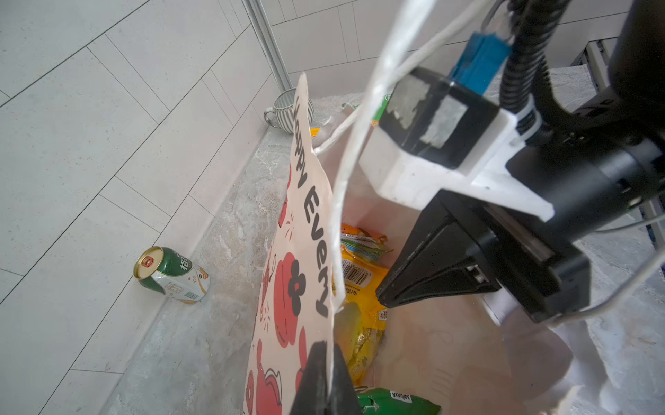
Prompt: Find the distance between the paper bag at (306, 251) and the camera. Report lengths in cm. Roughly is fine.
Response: 12 centimeters

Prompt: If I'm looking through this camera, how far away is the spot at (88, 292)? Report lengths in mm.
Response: 381 millimeters

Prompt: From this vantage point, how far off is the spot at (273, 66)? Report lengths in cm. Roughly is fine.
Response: 73 centimeters

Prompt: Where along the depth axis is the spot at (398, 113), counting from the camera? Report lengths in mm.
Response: 91 millimeters

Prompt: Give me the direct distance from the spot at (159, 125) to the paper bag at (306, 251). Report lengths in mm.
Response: 493 millimeters

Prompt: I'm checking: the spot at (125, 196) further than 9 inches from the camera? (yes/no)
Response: Yes

